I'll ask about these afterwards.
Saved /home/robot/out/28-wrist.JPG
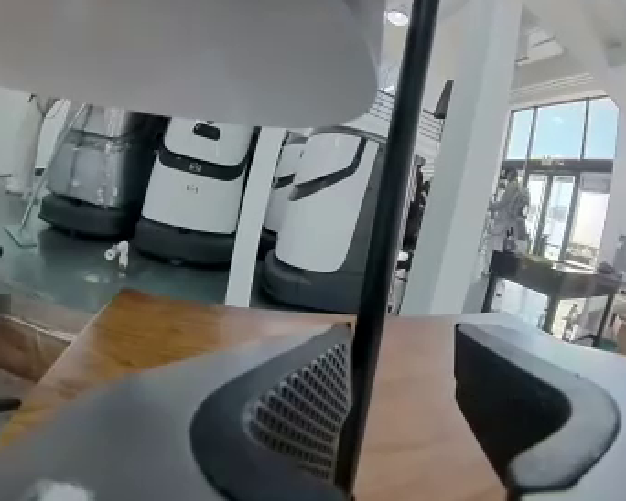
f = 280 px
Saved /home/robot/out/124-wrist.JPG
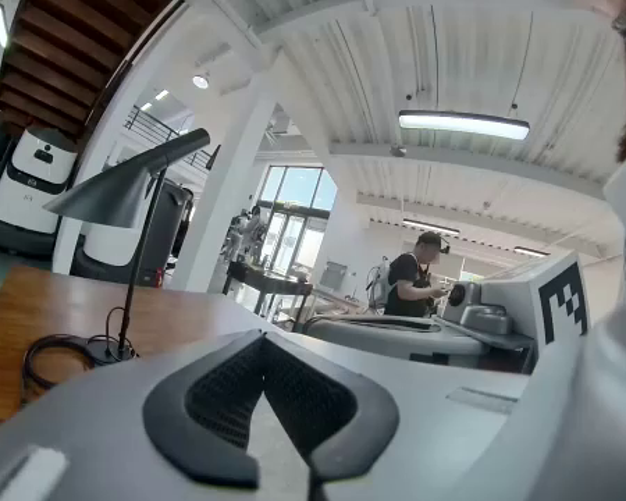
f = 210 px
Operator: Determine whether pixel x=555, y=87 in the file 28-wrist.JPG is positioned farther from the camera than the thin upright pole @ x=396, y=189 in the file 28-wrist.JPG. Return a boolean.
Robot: true
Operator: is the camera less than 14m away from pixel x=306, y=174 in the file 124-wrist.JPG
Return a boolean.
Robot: true
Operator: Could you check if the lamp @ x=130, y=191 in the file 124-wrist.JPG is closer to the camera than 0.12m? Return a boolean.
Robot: false
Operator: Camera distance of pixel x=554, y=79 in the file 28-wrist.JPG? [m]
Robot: around 3.72m
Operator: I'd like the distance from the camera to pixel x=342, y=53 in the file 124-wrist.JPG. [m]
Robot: around 1.48m
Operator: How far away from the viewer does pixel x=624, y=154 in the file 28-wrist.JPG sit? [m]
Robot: around 2.81m
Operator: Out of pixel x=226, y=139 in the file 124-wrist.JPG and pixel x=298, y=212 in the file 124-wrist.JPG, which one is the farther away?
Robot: pixel x=298, y=212 in the file 124-wrist.JPG
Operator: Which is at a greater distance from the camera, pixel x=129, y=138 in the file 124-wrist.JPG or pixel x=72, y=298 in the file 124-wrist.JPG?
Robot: pixel x=129, y=138 in the file 124-wrist.JPG
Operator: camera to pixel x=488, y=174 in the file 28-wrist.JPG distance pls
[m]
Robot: around 1.06m
